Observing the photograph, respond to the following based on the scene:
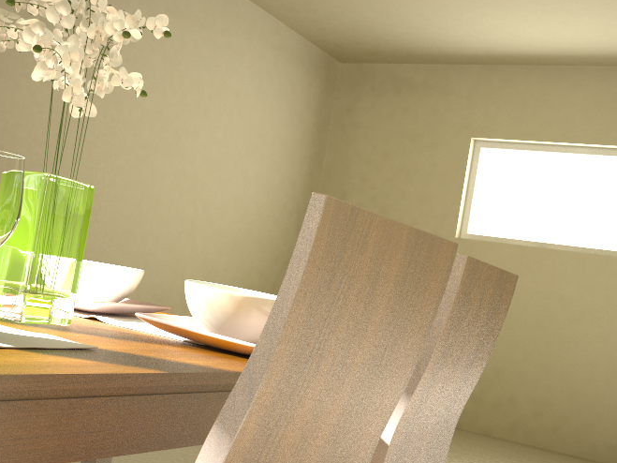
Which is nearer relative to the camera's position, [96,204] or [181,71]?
[96,204]

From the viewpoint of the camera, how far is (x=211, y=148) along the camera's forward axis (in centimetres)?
616

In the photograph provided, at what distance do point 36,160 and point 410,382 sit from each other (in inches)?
157

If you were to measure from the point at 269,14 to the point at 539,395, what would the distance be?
364cm

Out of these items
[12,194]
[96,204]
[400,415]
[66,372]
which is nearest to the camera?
[66,372]

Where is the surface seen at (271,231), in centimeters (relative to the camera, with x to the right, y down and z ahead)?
(-30, 1, 697)

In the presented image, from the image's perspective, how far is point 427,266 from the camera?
40.3 inches

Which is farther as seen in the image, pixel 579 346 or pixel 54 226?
pixel 579 346

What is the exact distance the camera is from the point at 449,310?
50.4 inches

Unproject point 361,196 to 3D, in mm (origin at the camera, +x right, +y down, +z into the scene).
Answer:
(472, -309, 7333)

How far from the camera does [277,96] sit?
683cm

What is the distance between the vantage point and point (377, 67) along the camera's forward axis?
24.4 feet

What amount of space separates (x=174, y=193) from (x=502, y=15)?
2.59 metres

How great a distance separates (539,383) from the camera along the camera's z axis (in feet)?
20.7

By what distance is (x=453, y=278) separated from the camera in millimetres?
1285

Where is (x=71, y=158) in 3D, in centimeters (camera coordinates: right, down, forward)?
(-142, -43, 504)

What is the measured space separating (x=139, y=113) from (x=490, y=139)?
9.58 ft

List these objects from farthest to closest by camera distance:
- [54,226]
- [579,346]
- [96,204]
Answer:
[579,346] → [96,204] → [54,226]

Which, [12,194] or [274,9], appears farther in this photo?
[274,9]

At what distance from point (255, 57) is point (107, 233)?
1.99m

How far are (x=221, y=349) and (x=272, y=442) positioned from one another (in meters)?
0.61

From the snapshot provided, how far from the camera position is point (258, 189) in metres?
6.75

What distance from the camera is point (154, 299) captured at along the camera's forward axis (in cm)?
580
